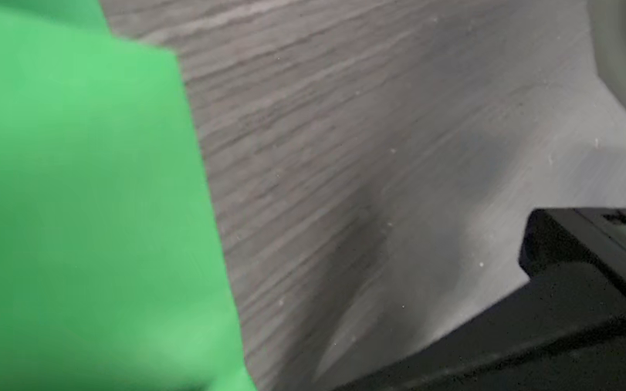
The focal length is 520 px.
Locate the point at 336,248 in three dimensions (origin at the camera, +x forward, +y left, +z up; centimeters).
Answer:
(13.1, -0.4, -1.2)

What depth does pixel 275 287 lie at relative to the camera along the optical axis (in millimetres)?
115

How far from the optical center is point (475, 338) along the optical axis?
4.62 inches

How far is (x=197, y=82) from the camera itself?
85 mm

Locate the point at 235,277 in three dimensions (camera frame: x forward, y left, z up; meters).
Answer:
(0.105, 0.016, -0.015)

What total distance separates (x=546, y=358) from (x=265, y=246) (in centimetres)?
5.8

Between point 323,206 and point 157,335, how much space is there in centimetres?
5.0

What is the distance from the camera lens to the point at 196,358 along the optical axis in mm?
96

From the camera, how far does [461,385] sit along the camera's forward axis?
0.109 m

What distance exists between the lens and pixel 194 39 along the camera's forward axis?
0.083 metres

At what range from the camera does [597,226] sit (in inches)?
5.69

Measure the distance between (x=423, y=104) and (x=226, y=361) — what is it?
8.7 cm

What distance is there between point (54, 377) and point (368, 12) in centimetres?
9.7

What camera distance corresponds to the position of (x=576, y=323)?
11.7cm

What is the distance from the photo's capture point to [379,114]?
135 mm

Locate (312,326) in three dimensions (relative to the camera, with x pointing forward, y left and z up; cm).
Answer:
(12.9, 0.2, -2.9)
